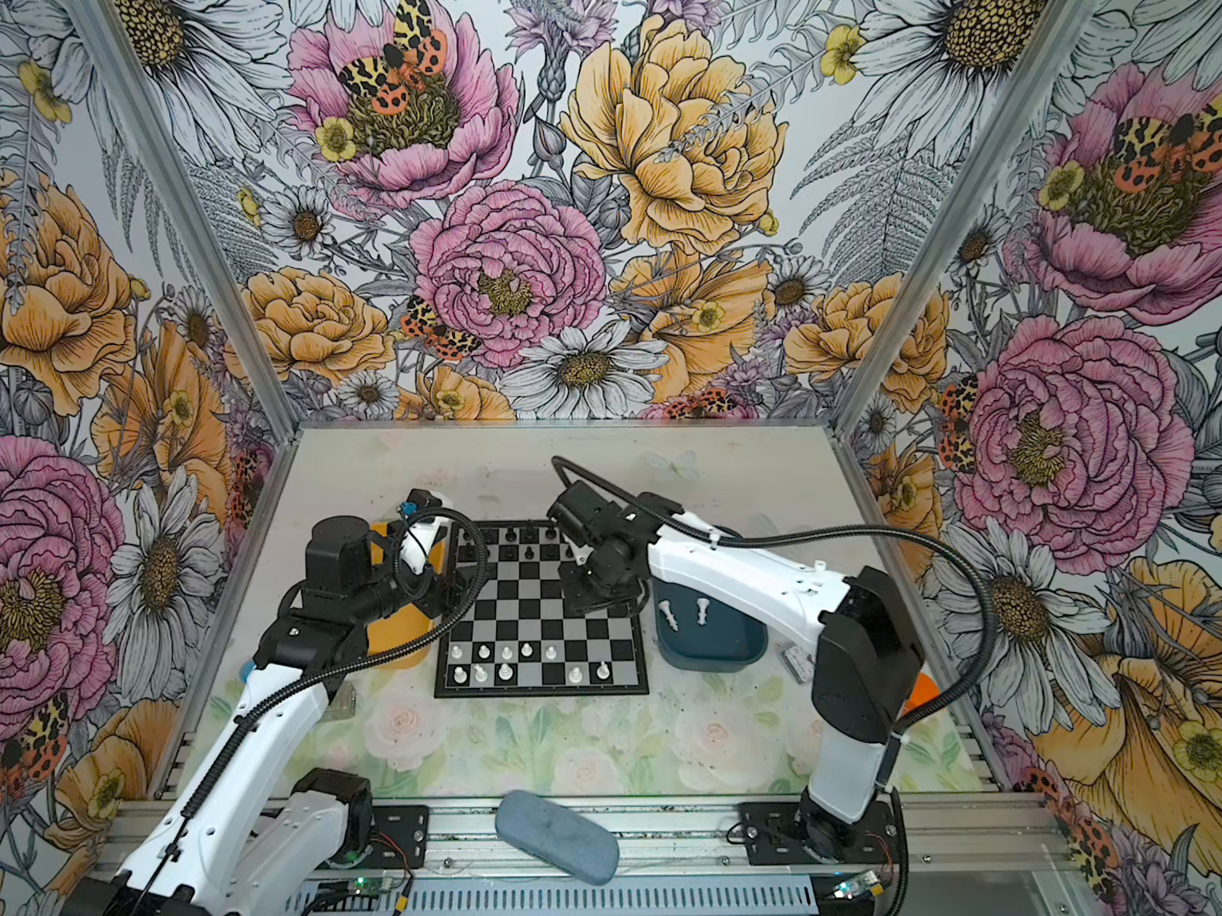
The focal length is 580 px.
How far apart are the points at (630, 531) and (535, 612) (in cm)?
38.8
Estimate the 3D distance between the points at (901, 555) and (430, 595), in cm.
90.4
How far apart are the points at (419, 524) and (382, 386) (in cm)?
64.7
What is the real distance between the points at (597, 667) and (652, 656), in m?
0.098
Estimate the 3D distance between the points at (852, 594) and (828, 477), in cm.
72.2
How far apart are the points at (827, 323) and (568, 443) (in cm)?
54.2
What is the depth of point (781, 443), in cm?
122.5
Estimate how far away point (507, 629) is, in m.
0.921
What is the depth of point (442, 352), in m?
1.140
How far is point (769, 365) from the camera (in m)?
1.170
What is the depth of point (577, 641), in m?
0.890
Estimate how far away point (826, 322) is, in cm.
109.4
